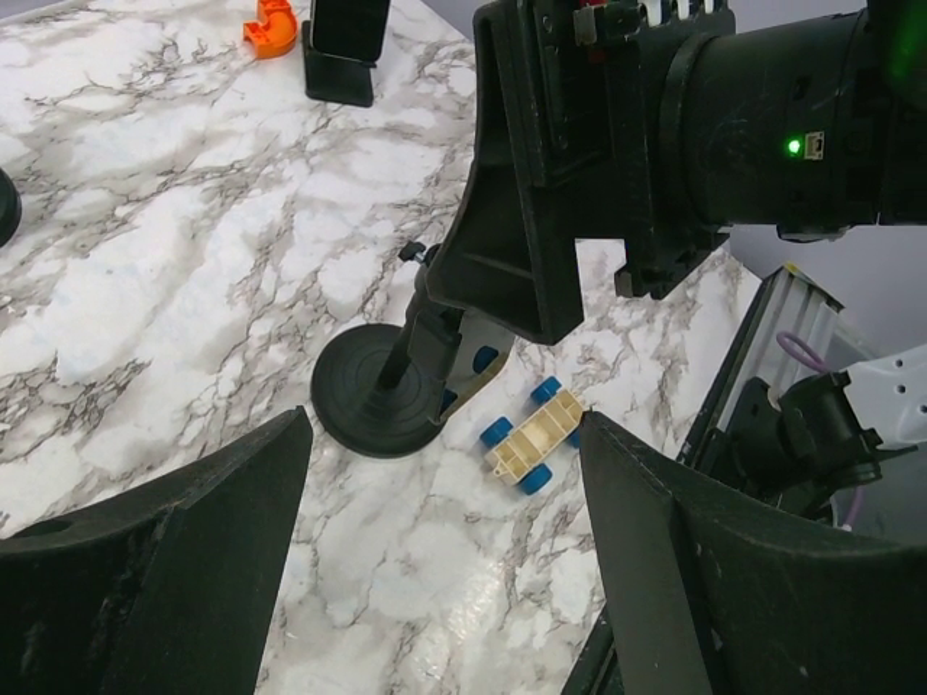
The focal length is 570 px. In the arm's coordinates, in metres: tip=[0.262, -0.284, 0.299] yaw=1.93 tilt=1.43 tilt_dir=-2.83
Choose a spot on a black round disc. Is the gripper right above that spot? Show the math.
Black round disc: pixel (381, 423)
Spot straight below the gripper: (319, 587)
Offset right in the image: about 0.030 m
Offset up in the image: about 0.116 m
Image right, in the arm's axes = (cos(yaw), sin(yaw)) = (cos(1.93), sin(1.93)) = (-0.352, 0.936)
Image up, in the arm's axes = (-sin(yaw), cos(yaw)) = (-0.936, -0.352)
Move = offset right * image right + offset up * image up = 0.030 * (-0.352, 0.936) + 0.116 * (-0.936, -0.352) = (-0.119, -0.013) m
Goal = tip + move = (0.262, -0.284) + (-0.119, -0.013) = (0.143, -0.297) m
Length of the move = sqrt((-0.119)^2 + (-0.013)^2) = 0.120 m
Lined up (within 0.02 m)? 0.120 >= 0.02, so no
